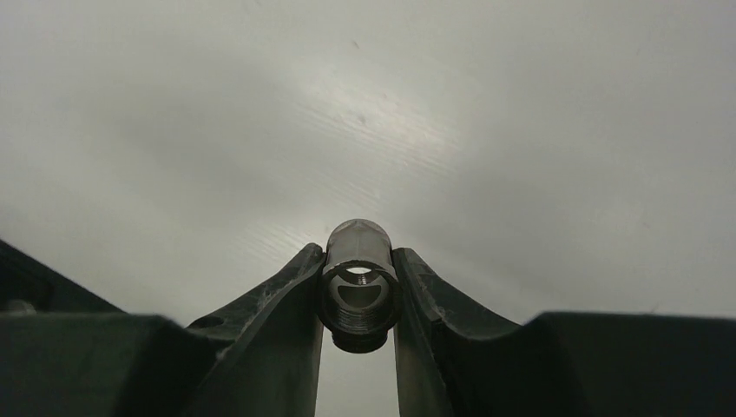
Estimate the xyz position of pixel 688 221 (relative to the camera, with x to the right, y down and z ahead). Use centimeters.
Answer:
(24.4, 1.1, 28.0)

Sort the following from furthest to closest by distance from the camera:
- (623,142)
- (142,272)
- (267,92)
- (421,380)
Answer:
(142,272), (267,92), (623,142), (421,380)

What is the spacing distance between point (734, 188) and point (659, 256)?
2.82 inches

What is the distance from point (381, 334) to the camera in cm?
11.3

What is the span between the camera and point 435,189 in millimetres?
307

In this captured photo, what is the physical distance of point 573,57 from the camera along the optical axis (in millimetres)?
289

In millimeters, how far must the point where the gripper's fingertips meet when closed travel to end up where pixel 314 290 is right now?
56

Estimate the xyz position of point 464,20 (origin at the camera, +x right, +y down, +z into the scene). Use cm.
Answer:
(8.0, -15.0, 30.1)

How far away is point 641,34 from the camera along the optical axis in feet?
0.924

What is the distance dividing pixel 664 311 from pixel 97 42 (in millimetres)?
542

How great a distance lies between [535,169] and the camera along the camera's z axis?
295mm

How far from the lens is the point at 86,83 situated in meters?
0.355

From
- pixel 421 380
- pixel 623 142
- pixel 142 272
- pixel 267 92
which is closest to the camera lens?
pixel 421 380

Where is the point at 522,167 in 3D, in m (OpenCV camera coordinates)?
(0.124, -0.031, 0.296)

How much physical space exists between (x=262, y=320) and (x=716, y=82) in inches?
14.32

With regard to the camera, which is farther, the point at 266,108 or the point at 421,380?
the point at 266,108

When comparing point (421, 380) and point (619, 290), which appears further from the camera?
point (619, 290)

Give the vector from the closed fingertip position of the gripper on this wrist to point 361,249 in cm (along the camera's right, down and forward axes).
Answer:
(0.1, -0.4, -2.9)

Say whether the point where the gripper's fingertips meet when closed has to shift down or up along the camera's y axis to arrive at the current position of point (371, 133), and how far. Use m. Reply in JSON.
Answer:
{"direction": "up", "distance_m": 0.080}

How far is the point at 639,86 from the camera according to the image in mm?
283

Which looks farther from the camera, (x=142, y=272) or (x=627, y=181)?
(x=142, y=272)

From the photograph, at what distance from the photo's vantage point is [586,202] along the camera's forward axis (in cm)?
29.0

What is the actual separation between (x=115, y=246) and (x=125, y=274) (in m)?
0.028

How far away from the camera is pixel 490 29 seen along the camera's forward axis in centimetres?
29.8

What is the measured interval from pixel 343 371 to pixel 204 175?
214 millimetres

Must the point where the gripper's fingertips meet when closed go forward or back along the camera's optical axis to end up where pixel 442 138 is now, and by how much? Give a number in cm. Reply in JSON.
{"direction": "forward", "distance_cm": 15.6}

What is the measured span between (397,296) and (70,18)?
0.437 metres
